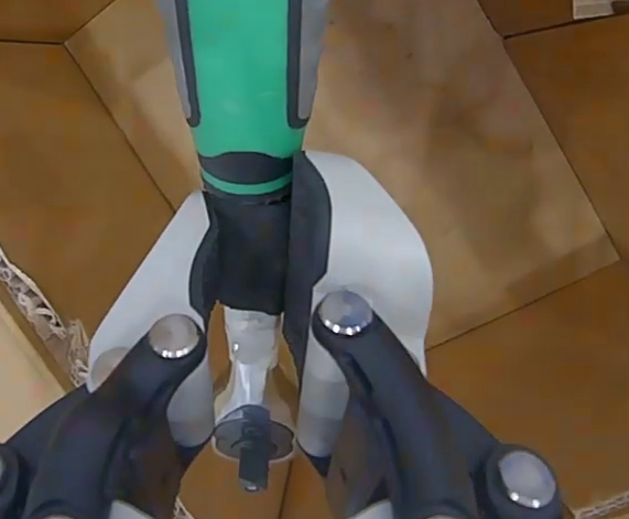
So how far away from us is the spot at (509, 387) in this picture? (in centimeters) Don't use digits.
Twenty-nine centimetres.
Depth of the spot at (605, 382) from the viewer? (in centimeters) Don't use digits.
Twenty-five centimetres.
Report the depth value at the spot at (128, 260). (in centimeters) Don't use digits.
Twenty-six centimetres.
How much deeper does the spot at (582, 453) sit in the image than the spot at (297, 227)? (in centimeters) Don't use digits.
Twelve centimetres.
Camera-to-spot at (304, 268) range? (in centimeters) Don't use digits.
Eleven centimetres.
